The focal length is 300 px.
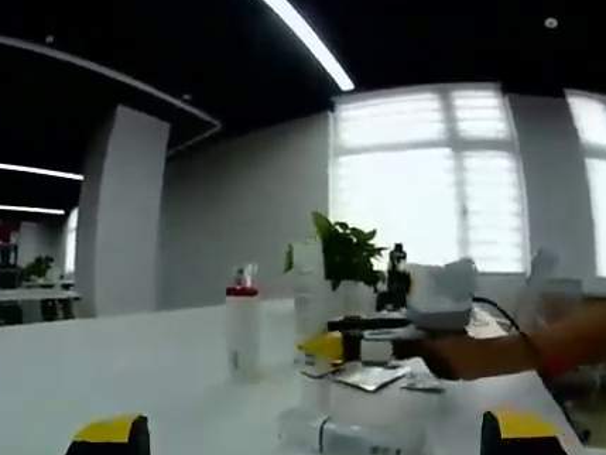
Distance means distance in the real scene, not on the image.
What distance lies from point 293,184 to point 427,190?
1.233 m

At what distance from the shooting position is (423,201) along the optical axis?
91.96 inches

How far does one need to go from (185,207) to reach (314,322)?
3.601 metres

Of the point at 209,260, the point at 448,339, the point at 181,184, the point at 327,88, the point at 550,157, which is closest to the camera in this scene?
the point at 448,339

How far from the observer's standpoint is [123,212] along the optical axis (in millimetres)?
2459

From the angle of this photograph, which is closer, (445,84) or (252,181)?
(445,84)

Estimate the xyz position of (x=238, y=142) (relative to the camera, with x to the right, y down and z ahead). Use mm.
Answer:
(-739, -1002, 3292)

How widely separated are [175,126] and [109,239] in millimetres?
1607

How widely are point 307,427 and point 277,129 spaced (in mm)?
3086

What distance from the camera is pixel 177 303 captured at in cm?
343.0

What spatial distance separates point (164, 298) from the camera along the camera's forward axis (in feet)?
11.705

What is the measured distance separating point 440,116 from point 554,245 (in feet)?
4.846

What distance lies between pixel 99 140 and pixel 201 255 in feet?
5.847

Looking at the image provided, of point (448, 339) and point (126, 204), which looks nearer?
point (448, 339)

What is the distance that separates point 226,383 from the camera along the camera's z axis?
0.354 m

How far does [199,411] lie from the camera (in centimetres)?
26.2

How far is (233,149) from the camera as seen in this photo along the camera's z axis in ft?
10.842

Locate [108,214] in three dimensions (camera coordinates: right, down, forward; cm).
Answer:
(-178.1, -19.9, 232.0)

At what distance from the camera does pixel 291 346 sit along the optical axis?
0.570 meters

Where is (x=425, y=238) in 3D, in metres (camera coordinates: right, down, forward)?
(0.994, 0.062, 2.278)

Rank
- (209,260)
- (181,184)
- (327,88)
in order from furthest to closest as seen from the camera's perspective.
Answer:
(181,184) → (209,260) → (327,88)

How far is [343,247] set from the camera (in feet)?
3.362
